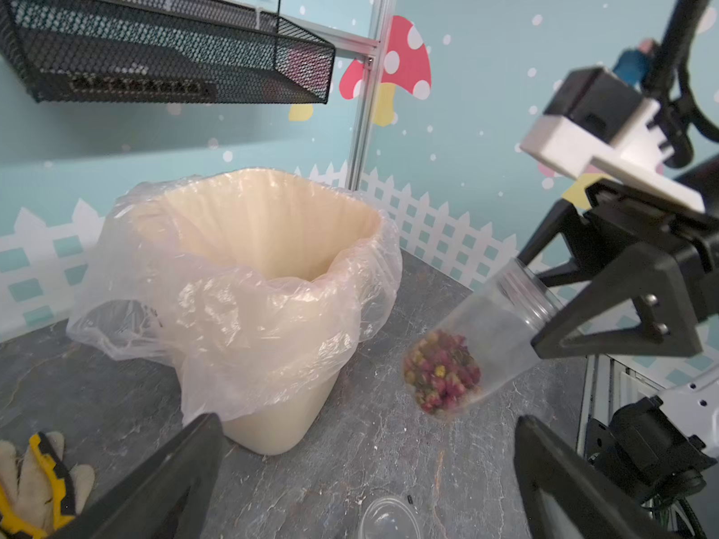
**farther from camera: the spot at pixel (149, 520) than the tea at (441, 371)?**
no

